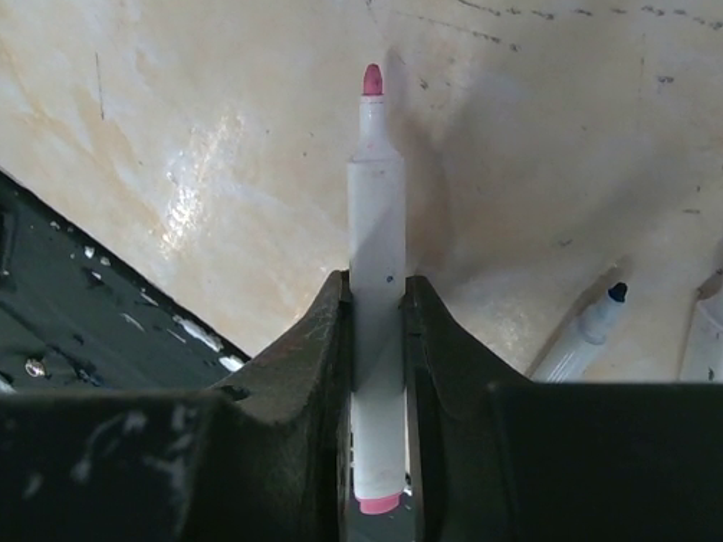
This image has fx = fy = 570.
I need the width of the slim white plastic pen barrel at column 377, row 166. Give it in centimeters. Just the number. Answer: 1.2
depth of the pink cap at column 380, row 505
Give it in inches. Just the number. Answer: 5.6
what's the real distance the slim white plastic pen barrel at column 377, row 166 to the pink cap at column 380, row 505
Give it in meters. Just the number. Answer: 0.086
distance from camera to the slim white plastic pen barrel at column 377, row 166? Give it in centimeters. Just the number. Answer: 12.2
